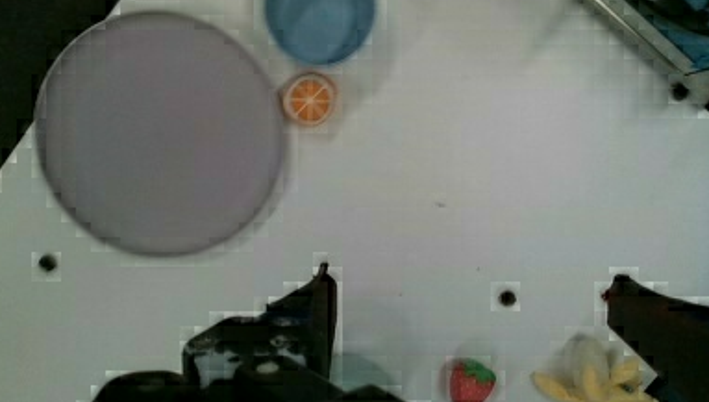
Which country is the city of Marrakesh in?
Marrakesh is in Morocco.
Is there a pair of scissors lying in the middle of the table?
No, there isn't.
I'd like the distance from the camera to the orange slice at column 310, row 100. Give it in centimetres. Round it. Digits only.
54
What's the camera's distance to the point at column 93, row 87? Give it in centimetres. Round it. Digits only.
51
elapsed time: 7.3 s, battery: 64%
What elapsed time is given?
7.3 s
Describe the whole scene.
A pale surface is seen from above, with a large round greyish disc on the left and a few small items around it, some of which look like toy food. Dark gripper parts reach in along the bottom edge. Part of a framed object shows in the top right corner.
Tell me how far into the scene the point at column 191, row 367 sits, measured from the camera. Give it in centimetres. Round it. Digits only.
11
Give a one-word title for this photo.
Tabletop
